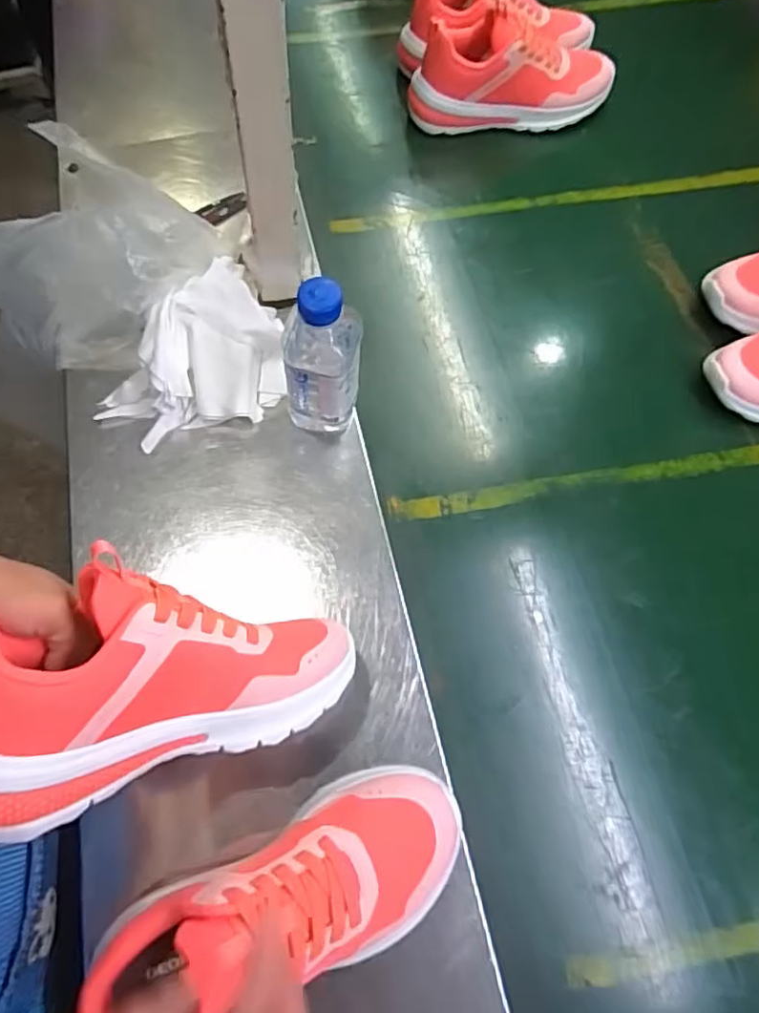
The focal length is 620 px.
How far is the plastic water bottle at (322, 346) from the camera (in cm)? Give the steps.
Edge pixels: (324, 276), (314, 433)
Physical size ≈ 13.0 cm
Size in the image = √((324 - 314)² + (433 - 276)²) = 157 px
Distance from the camera = focal length × physical size / size in the image = 620 × 13.0 / 157 = 51.3 cm
